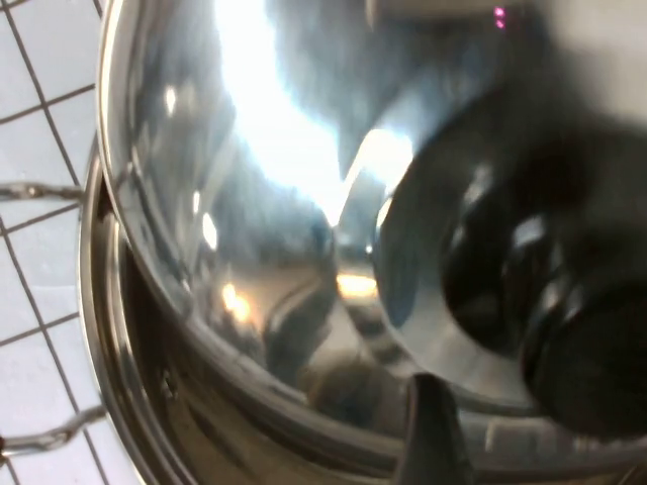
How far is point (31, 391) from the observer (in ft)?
1.013

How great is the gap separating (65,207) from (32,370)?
8.3 cm

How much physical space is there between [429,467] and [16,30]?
0.310 m

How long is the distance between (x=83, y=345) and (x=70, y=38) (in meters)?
0.153

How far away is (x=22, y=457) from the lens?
1.009 feet

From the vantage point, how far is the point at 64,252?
308 millimetres

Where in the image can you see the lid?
(253, 201)

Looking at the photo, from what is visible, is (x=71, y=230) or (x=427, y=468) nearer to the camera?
(x=427, y=468)

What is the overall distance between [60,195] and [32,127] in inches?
1.41

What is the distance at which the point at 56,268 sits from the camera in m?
0.308

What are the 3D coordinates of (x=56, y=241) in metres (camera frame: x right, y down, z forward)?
(-0.132, -0.007, 0.308)

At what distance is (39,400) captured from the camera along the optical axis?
1.014 ft

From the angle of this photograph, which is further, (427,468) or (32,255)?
(32,255)

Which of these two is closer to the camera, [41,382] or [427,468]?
[427,468]

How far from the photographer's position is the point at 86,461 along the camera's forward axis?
310 mm

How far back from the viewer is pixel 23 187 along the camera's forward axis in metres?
0.306

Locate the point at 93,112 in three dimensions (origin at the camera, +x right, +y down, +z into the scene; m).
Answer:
(-0.113, -0.071, 0.307)

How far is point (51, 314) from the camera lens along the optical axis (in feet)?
1.013

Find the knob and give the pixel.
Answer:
[566, 303]
